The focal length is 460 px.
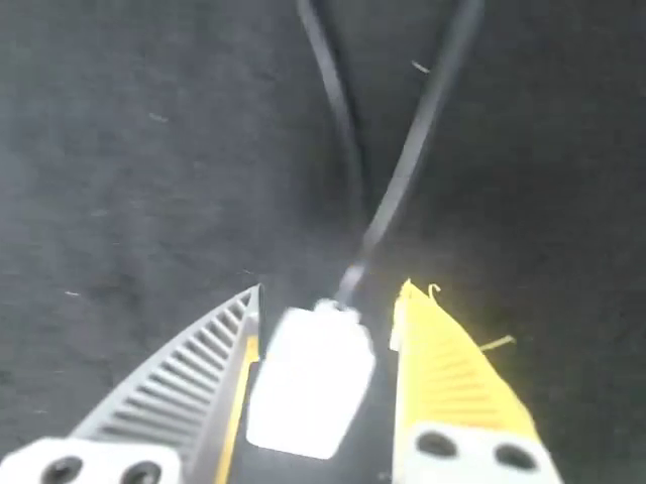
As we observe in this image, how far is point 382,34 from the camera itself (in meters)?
0.116

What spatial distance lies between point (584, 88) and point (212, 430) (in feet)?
0.412

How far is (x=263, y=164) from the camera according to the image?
12.9 cm

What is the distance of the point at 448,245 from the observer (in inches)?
5.65

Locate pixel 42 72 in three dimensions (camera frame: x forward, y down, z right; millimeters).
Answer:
(117, -41, -68)

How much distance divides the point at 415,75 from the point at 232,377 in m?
0.088

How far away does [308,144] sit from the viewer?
0.127 meters

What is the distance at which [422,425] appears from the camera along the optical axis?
7.7cm

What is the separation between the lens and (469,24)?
0.117m

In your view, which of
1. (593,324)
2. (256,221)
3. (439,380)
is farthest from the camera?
(593,324)

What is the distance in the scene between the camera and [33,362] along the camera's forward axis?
15.8cm

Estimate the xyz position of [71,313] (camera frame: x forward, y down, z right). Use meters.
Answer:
(0.149, 0.025, -0.078)

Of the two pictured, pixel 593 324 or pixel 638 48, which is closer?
pixel 638 48

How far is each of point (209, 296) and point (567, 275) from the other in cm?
11.7

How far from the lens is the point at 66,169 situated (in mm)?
128

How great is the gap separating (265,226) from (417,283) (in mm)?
53

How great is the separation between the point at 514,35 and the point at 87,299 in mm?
146

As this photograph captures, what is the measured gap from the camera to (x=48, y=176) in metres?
0.128

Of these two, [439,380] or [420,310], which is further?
[420,310]

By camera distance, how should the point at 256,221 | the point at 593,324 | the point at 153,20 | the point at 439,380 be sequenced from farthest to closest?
1. the point at 593,324
2. the point at 256,221
3. the point at 153,20
4. the point at 439,380

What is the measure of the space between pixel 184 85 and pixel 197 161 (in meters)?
0.020

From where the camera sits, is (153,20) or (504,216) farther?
(504,216)

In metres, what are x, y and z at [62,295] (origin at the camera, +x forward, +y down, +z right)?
(0.146, 0.019, -0.079)
